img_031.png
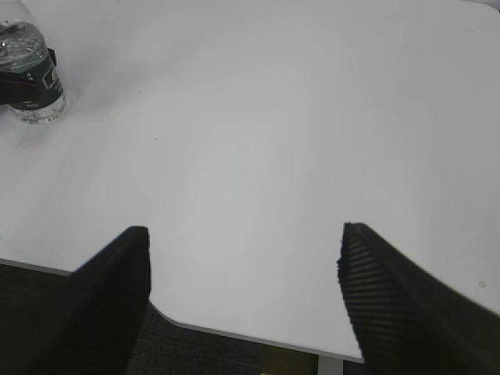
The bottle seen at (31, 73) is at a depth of 0.392 m.
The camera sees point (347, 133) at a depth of 0.466 m.
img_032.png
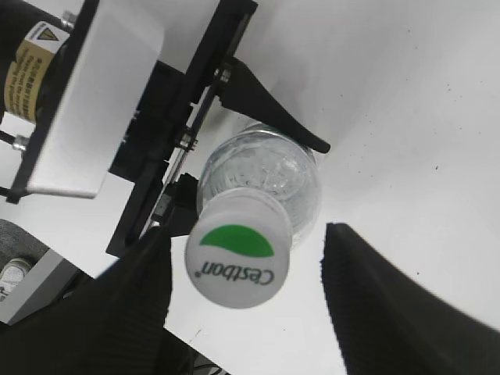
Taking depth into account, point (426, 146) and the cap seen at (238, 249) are 0.210 m apart.
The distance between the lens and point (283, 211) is 0.122 m.
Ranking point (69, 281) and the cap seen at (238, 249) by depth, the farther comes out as point (69, 281).
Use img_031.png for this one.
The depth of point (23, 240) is 0.364 m.
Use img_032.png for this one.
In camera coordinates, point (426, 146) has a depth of 0.272 m.
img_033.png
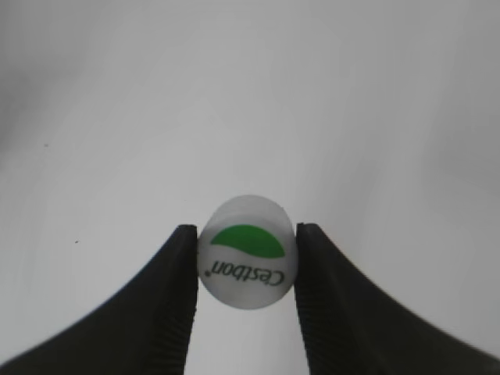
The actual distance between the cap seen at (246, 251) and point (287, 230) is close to 0.013 m.
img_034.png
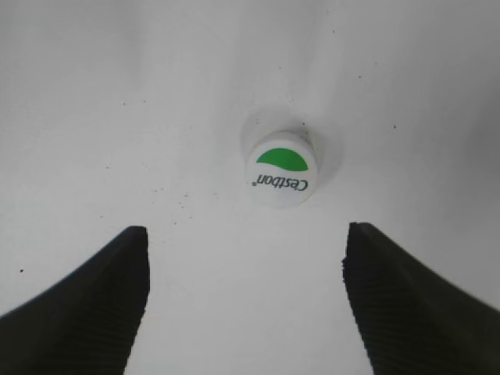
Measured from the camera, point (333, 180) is 0.166 m away.
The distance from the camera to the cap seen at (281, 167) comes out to 0.158 m.
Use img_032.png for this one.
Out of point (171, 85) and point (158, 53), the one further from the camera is point (171, 85).
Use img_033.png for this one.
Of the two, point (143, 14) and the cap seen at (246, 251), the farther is point (143, 14).
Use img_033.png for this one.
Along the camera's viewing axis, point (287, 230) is 0.110 m out.
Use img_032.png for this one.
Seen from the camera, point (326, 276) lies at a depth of 0.115 m.
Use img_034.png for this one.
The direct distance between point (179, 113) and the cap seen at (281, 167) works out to 0.051 m.
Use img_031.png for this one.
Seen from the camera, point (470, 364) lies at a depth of 0.056 m.
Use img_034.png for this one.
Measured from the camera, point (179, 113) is 0.167 m away.
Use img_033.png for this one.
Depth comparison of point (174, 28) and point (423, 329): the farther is point (174, 28).
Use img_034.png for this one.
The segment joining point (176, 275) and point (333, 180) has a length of 0.091 m.
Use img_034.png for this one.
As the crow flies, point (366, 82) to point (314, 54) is 0.023 m.
